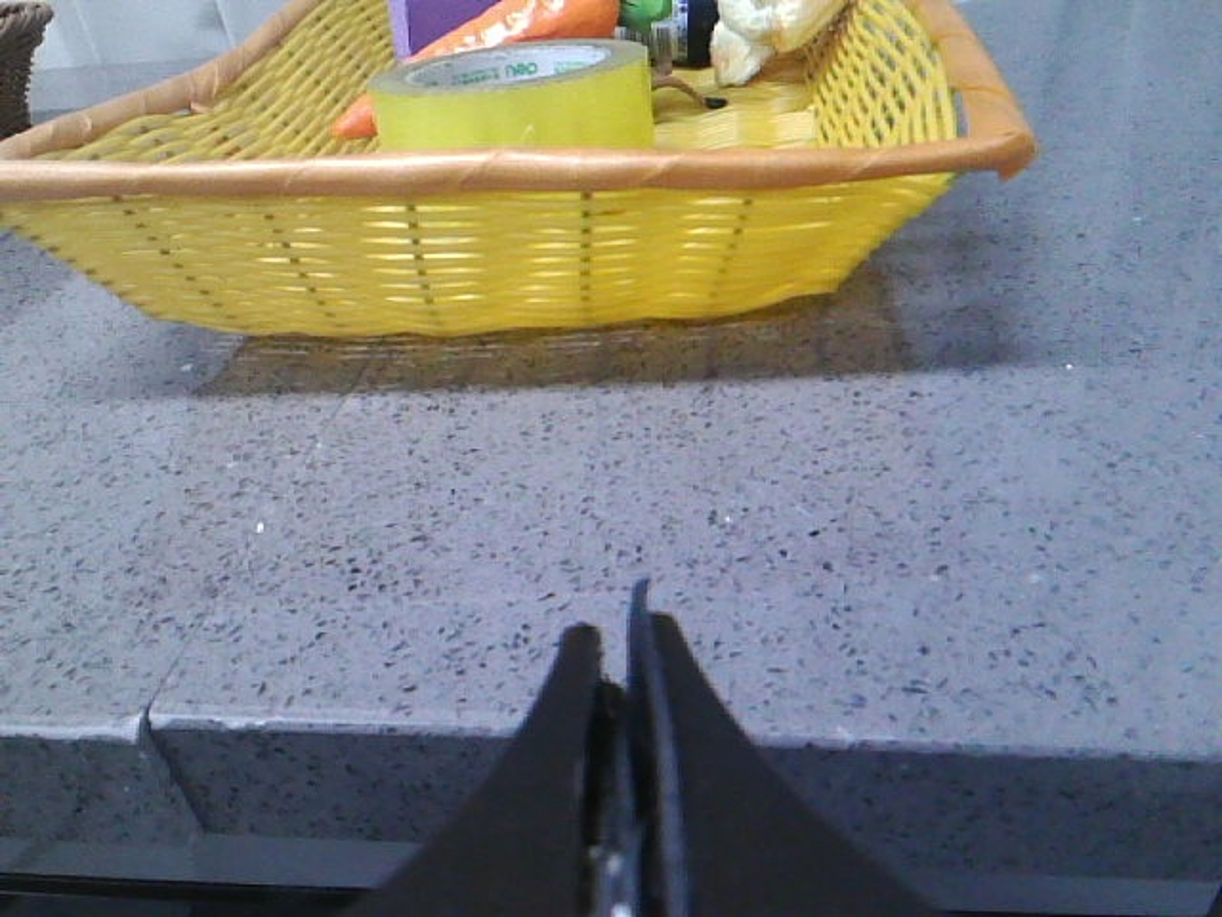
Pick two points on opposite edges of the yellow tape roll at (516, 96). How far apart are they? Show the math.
Physical span ~ 10.5 cm
Edges: (371, 95), (652, 93)
Apparent span = sqrt((652 - 371)**2 + (95 - 93)**2) = 281 px
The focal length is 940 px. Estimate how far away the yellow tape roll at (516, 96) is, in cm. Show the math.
Distance = focal length * physical span / apparent span = 940 * 10.5 / 281 = 35.1 cm
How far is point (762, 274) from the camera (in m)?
0.28
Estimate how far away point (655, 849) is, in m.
0.08
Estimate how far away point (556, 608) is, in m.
0.20
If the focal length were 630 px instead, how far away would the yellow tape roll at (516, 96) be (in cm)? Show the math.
Distance = focal length * physical span / apparent span = 630 * 10.5 / 281 = 23.5 cm
